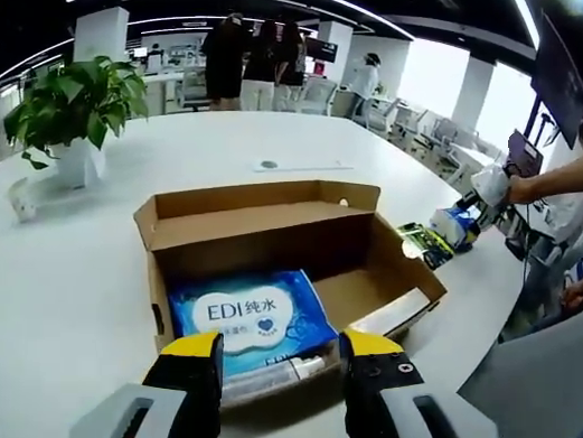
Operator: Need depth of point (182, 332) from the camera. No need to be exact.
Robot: 19 cm.
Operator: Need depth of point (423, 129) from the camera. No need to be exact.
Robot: 390 cm.
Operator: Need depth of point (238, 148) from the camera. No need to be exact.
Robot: 64 cm.
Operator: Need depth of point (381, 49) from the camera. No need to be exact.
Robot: 484 cm.
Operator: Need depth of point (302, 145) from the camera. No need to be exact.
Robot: 74 cm.
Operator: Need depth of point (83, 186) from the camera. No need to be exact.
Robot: 39 cm.
